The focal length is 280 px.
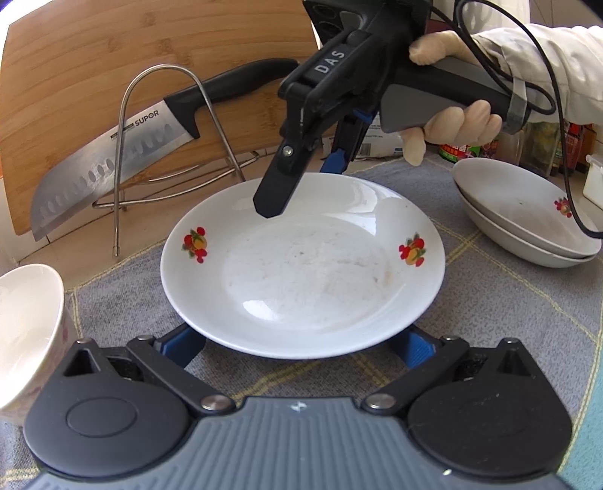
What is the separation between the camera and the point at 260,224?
21.4 centimetres

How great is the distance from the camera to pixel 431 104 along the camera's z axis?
0.159m

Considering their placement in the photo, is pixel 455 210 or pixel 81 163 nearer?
pixel 81 163

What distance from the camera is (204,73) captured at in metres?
0.212

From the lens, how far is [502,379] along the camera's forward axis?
57 millimetres

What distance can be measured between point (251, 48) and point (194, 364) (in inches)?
10.99

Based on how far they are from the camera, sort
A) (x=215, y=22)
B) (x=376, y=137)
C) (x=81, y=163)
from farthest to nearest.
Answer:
(x=376, y=137)
(x=215, y=22)
(x=81, y=163)

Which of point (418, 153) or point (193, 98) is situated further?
point (193, 98)

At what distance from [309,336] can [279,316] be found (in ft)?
0.071

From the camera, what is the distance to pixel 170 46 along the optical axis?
7.46 inches

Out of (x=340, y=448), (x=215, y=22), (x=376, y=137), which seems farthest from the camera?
(x=376, y=137)

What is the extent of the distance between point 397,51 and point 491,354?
0.582 feet

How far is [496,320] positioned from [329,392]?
0.118 metres

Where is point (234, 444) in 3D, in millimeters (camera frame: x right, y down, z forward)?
(-13, 40, 47)

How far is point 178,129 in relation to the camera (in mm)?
209

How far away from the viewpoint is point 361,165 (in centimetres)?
34.3

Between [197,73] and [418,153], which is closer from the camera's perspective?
[418,153]

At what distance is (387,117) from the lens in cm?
17.1

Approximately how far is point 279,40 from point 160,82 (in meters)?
0.132

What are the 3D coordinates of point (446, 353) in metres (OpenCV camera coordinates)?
(0.049, 0.034, 0.081)

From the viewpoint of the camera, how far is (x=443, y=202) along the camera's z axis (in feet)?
0.866

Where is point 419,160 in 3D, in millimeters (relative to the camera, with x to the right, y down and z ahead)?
(82, -63, 171)

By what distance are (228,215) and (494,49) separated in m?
0.252
